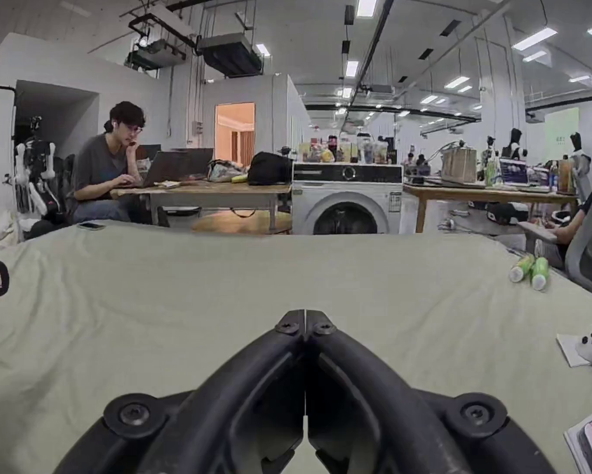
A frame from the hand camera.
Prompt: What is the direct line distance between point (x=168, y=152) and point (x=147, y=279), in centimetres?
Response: 90.3 centimetres

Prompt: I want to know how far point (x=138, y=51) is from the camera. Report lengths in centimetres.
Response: 370.2 centimetres

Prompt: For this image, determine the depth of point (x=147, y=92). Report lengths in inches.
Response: 178.3 inches

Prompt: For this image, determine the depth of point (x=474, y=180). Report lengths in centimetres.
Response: 111.5 centimetres

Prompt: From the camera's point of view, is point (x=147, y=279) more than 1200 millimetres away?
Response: No

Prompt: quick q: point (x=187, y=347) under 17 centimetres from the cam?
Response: No

